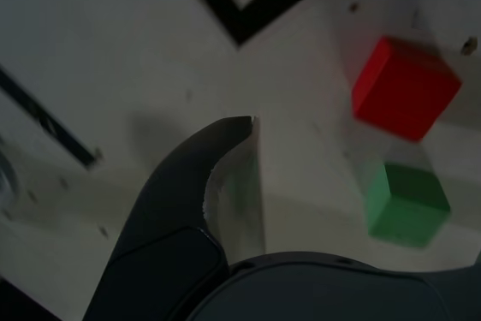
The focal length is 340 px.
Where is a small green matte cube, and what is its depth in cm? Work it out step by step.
Pixel: (407, 205)
Edge pixels: (367, 194), (447, 218)
Size in pixels = √((447 − 367)² + (218 − 194)²) = 84 px
Physical size ≈ 5.5 cm
Depth = focal length × physical size ÷ size in pixels = 340 × 5.5 ÷ 84 = 22.3 cm
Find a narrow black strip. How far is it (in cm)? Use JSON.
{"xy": [27, 104], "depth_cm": 28.2}
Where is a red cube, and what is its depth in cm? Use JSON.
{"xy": [404, 87], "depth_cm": 17.2}
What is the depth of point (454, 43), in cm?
19.4
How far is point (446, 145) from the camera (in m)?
0.228
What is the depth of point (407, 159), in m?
0.239
